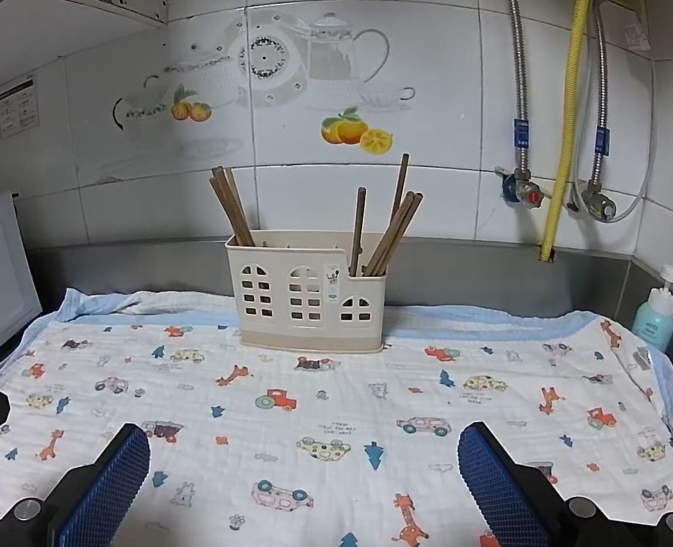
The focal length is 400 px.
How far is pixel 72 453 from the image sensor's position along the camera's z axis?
0.31 metres

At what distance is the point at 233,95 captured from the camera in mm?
522

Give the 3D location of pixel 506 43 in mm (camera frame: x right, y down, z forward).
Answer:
(254, -341, 469)

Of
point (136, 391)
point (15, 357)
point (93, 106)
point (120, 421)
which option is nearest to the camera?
point (120, 421)

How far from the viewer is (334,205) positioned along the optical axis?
22.88 inches

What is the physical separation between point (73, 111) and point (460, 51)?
0.62 m

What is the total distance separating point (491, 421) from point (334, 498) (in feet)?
0.62

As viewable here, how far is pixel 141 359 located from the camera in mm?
481

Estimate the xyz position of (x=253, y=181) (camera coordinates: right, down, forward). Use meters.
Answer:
(-0.122, -0.139, 0.572)

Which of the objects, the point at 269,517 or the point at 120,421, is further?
the point at 120,421

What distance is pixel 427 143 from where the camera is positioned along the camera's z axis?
0.54 meters

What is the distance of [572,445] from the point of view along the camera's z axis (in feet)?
1.09

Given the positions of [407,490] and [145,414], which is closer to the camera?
[407,490]

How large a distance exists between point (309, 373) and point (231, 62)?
448 mm

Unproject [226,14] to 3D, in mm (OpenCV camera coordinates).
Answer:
(-148, -387, 473)

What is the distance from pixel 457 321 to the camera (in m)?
0.58

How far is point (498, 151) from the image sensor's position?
1.751 feet

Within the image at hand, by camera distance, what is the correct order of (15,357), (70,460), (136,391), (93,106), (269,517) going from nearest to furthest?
(269,517), (70,460), (136,391), (15,357), (93,106)

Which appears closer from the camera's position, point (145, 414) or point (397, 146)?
point (145, 414)

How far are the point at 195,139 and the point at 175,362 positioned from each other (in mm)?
331

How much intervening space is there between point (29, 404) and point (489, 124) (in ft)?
2.43

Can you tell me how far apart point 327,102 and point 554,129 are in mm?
341

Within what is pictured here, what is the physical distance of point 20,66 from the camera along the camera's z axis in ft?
1.46
